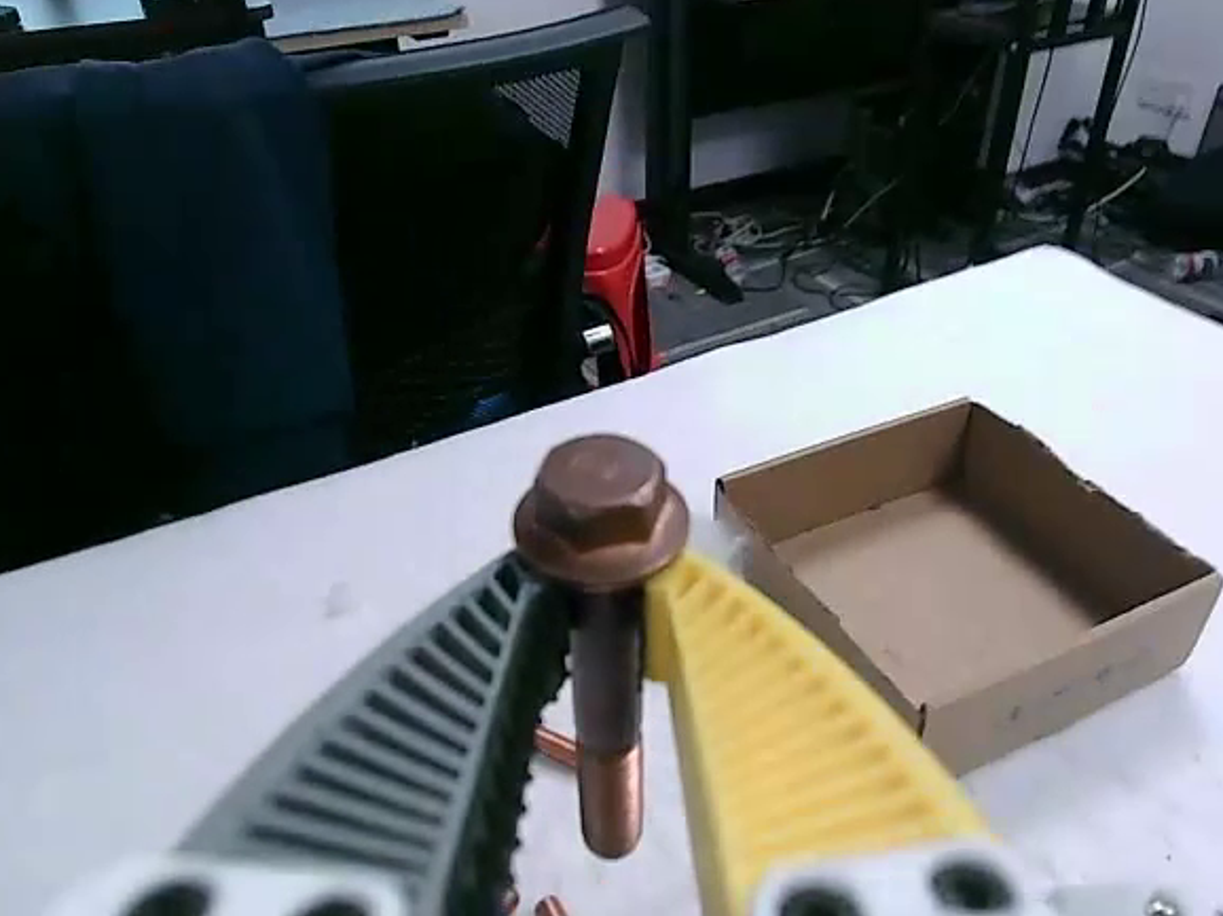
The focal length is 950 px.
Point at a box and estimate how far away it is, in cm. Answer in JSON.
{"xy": [1075, 646], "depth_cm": 34.8}
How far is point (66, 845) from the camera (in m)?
0.341
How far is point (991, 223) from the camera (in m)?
2.283
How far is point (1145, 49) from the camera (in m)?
2.559
